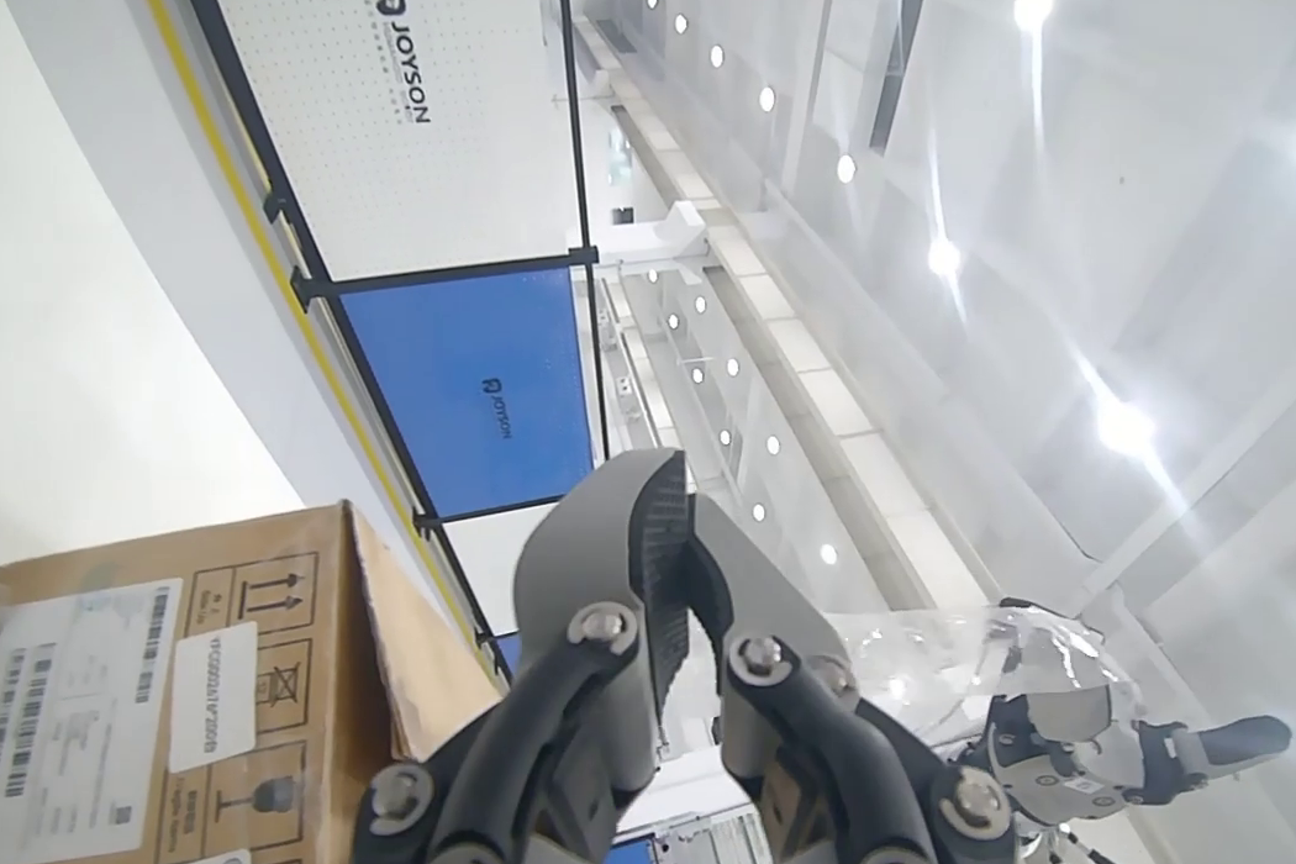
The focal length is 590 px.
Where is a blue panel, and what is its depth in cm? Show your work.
Pixel: (465, 393)
Endpoints: (384, 408), (582, 383)
Size in pixels = sqrt((582 - 384)^2 + (408 - 383)^2) = 200 px
Actual size: about 93.9 cm
Distance from the camera = focal length * actual size / size in pixels = 590 * 93.9 / 200 = 277.0 cm
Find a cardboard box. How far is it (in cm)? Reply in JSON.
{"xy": [122, 786], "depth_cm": 18.5}
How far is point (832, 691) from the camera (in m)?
0.084
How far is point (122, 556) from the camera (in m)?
0.227
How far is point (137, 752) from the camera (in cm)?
19.1
